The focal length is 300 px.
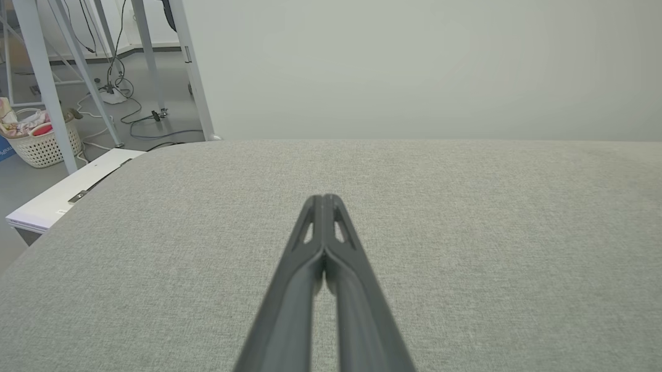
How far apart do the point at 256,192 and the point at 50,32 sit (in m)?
2.911

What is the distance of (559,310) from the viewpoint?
8.96 inches

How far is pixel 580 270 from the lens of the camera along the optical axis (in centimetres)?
25.4

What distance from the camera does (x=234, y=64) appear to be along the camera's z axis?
64.1 cm

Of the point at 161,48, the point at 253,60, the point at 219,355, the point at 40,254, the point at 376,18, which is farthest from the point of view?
the point at 161,48

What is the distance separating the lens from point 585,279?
248 millimetres

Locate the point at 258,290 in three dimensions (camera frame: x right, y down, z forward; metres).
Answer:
(-0.059, 0.085, 0.243)

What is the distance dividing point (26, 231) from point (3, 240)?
1.205 feet

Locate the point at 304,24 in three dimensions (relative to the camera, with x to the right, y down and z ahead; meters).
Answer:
(-0.052, -0.318, 0.583)

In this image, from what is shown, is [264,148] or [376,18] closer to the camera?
[264,148]

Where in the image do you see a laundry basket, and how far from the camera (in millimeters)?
(47,151), 1113 millimeters

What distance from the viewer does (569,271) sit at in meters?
0.253

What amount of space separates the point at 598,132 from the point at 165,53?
3281mm

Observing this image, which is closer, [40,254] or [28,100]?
[40,254]

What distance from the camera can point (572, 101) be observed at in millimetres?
629

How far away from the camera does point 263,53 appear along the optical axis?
2.037 feet

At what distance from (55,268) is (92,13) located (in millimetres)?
2650

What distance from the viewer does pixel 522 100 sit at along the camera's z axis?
2.087ft
